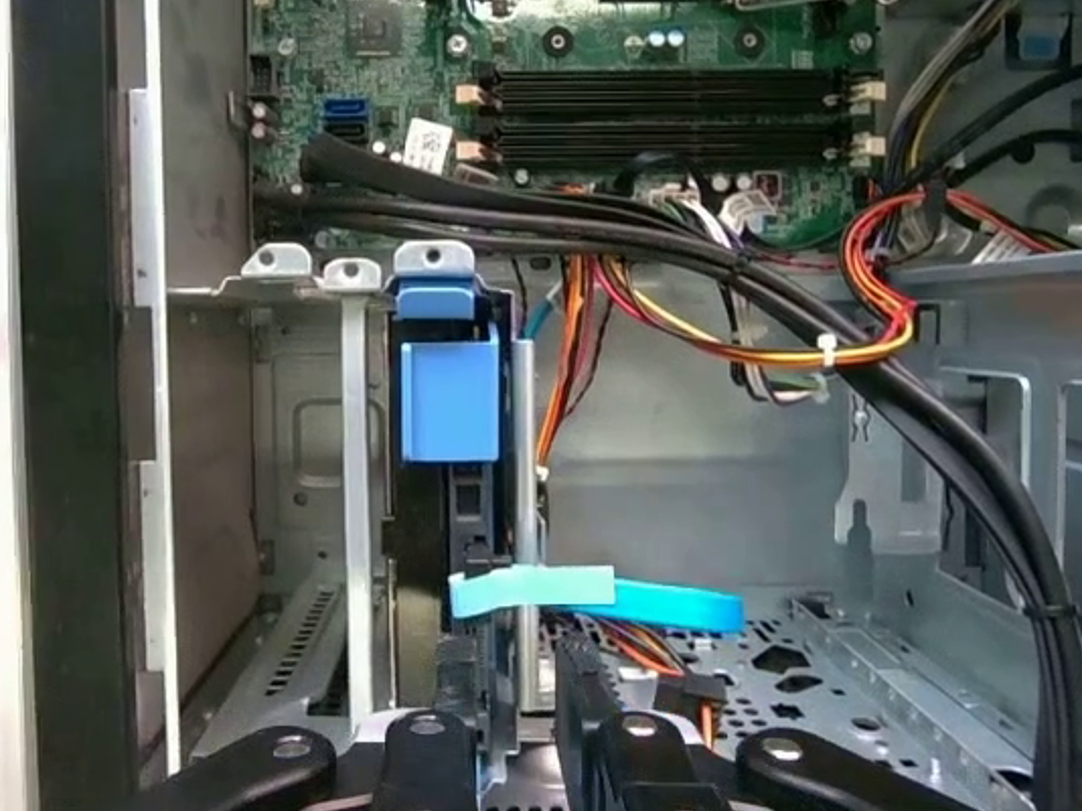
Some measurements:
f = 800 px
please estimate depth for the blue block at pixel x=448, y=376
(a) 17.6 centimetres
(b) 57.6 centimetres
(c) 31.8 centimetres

(a) 17.6 centimetres

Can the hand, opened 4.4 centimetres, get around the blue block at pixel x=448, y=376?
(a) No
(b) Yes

(b) Yes

